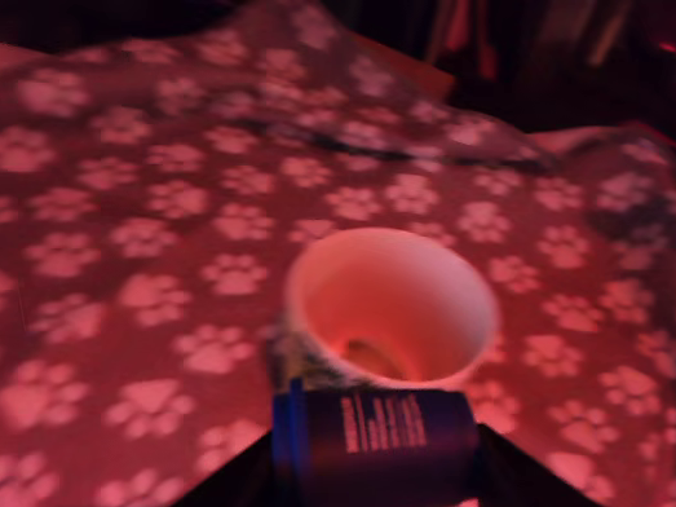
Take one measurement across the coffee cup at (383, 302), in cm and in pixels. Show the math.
Physical size: about 8.2 cm
Edge pixels: (289, 267), (492, 343)
Size in pixels = sqrt((492 - 289)^2 + (343 - 267)^2) = 217 px
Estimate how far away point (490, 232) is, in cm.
38.4
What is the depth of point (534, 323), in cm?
34.1
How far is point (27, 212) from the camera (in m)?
0.32
